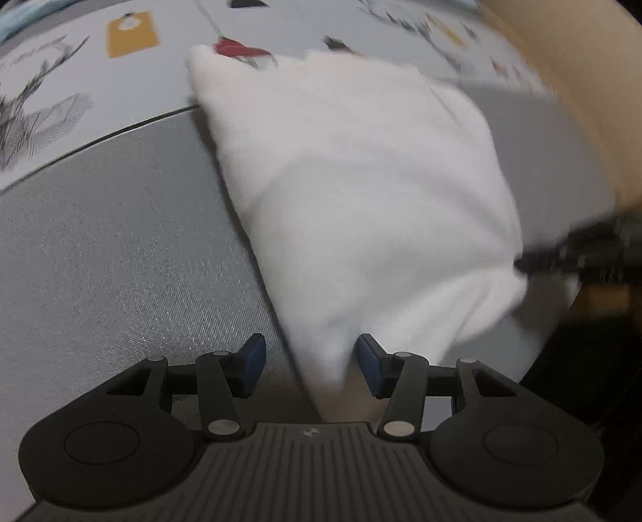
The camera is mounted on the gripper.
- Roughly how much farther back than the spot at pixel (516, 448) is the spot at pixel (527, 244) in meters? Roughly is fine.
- about 0.22 m
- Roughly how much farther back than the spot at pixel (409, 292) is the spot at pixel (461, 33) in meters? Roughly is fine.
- about 0.31 m
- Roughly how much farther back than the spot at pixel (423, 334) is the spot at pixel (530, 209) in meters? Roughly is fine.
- about 0.12 m
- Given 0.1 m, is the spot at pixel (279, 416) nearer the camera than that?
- no
